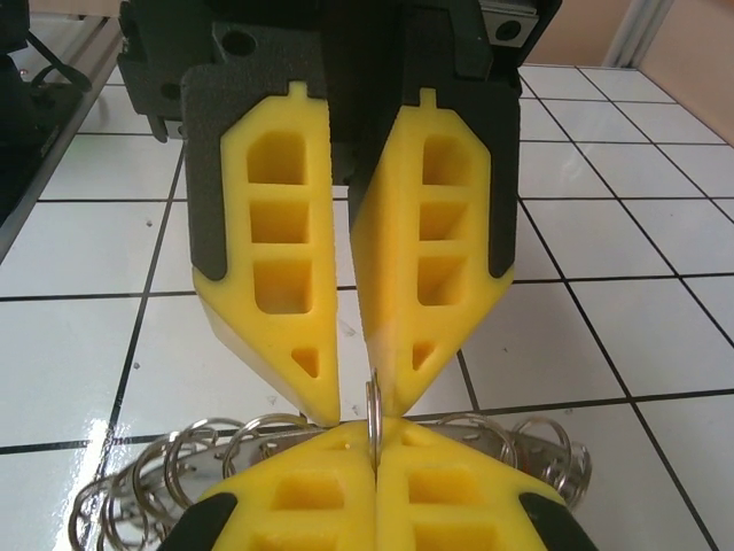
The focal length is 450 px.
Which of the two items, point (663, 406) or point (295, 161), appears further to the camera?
point (663, 406)

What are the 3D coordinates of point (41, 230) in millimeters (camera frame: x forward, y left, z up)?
(327, 237, 36)

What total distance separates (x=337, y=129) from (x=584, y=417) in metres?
0.232

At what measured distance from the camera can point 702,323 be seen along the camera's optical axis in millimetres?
327

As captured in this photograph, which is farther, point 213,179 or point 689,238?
point 689,238

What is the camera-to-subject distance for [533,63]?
63.5 cm

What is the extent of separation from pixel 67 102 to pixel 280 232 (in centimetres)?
46.8

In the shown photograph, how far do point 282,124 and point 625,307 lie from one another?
0.325 meters

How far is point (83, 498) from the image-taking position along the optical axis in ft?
0.693

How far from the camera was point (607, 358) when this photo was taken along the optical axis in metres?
0.297

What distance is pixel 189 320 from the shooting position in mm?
286

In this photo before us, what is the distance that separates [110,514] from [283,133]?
0.654ft

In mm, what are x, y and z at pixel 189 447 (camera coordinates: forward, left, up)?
(230, 91, -85)

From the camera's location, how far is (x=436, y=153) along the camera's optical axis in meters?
0.096

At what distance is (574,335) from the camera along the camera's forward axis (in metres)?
0.307

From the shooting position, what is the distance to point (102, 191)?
36.1cm

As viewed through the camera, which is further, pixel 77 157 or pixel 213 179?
pixel 77 157
